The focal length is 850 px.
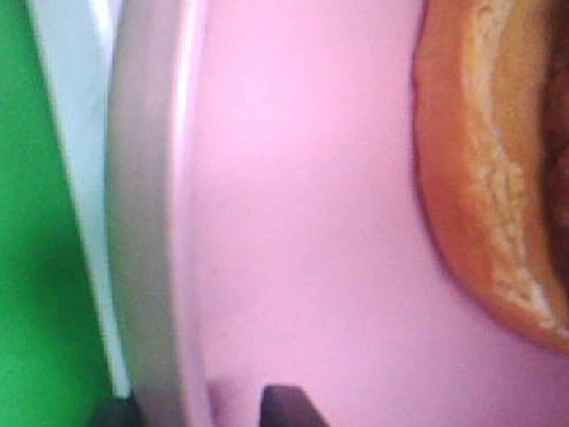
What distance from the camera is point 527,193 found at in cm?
16.5

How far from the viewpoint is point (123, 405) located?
0.111 m

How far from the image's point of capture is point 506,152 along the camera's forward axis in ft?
0.535

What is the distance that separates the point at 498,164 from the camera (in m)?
0.163

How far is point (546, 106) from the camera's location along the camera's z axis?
16.6 cm

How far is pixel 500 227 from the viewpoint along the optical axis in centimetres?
16.5

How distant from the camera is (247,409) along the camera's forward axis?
13.8 centimetres
